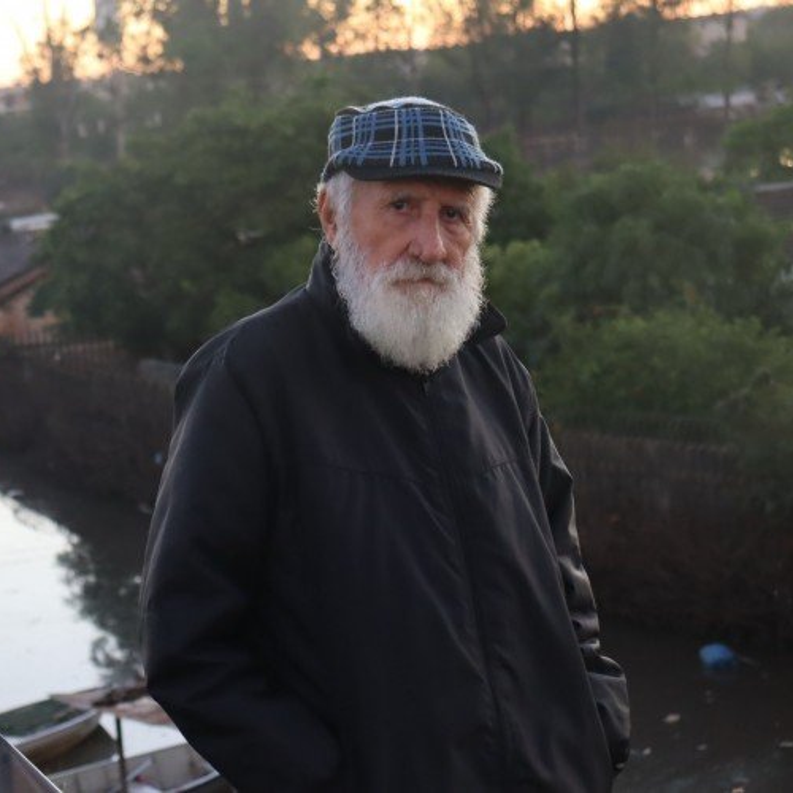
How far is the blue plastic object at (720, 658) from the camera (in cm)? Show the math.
Opposite edges: (698, 656), (737, 656)
True size ~ 35.9 cm
Size in pixels = 737 - 698 = 39 px
Focal length ~ 1730 px
Distance from the camera = focal length * true size / size in pixels = 1730 * 35.9 / 39 = 1592.5 cm
